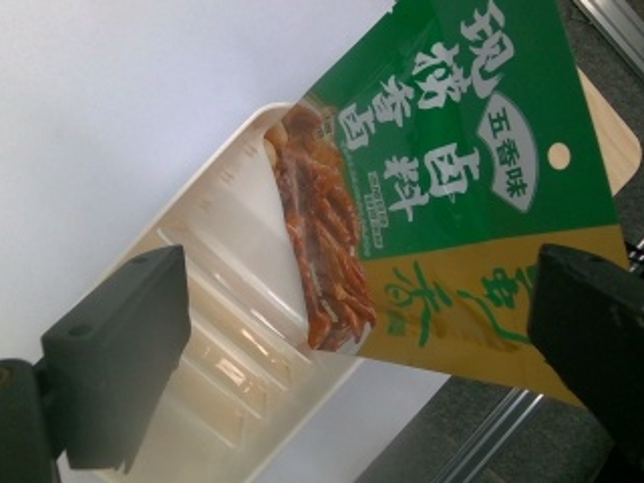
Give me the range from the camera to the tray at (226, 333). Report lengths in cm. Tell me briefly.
Seen from the camera, the tray at (226, 333) lies at a depth of 32.1 cm.
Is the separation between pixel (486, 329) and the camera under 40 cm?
yep
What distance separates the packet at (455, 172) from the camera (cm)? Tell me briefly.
Relative to the camera, the packet at (455, 172) sits at a depth of 16.9 cm.
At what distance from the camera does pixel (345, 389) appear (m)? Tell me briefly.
The distance from the camera to pixel (345, 389) is 0.342 m.
